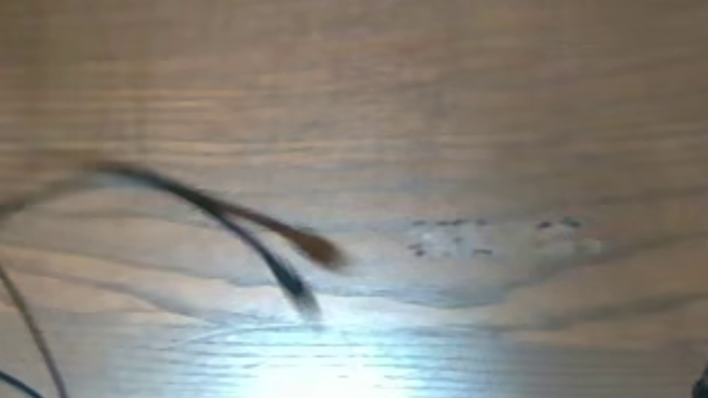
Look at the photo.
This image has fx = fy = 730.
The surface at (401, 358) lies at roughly 13 inches from the camera.
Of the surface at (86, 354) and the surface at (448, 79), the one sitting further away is the surface at (86, 354).
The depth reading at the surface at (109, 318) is 14 inches.
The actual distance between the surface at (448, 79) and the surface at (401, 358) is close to 5 inches.
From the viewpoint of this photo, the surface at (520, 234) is 12 inches away.
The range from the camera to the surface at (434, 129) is 13 inches.
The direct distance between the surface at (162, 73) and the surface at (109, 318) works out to 5 inches.
